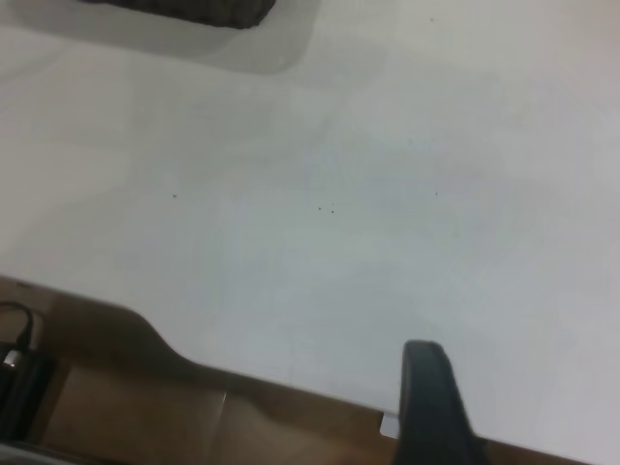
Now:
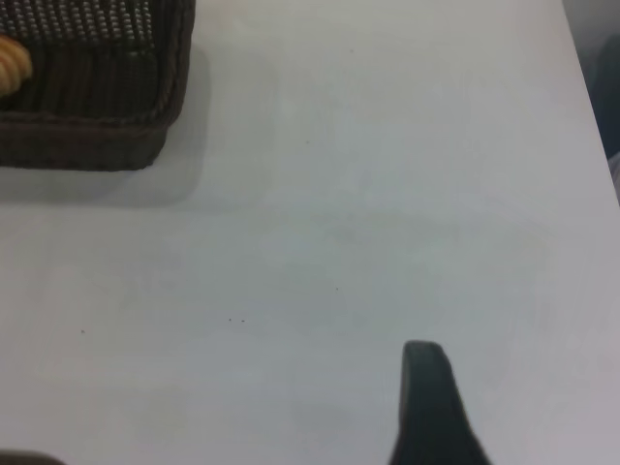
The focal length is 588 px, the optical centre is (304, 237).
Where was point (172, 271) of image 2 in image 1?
[267, 148]
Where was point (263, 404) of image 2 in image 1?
[342, 300]
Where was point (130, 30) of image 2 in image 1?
out of view
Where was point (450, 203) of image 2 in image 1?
[586, 115]
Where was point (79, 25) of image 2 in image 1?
out of view
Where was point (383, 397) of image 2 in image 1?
[467, 315]
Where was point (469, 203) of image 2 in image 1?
[608, 118]
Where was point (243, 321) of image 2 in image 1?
[333, 212]
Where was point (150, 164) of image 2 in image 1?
[257, 24]
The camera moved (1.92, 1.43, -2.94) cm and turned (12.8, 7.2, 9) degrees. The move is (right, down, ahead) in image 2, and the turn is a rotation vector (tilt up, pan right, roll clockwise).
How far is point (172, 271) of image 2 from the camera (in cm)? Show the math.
Match in image 1: (267, 148)
Lens distortion: small
Without the rotation = (267, 148) rotated by (-12.8, -7.2, -9) degrees = (189, 292)
Disparity in y = 292 - 271 = 21 px
Pixels from centre = 292 - 237 = 55 px
Depth = (focal length × move down - pixels from centre × move ahead) / disparity = (588 × 1.43 - 55 × (-2.94)) / 21 = (840.84 - (-161.7)) / 21 = 1002.54 / 21 = 47.7 cm
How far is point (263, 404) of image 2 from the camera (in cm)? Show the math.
Match in image 1: (342, 300)
Lens distortion: small
Without the rotation = (342, 300) rotated by (-12.8, -7.2, -9) degrees = (289, 437)
Disparity in y = 437 - 404 = 33 px
Pixels from centre = 437 - 237 = 200 px
Depth = (focal length × move down - pixels from centre × move ahead) / disparity = (588 × 1.43 - 200 × (-2.94)) / 33 = (840.84 - (-588)) / 33 = 1428.84 / 33 = 43.3 cm
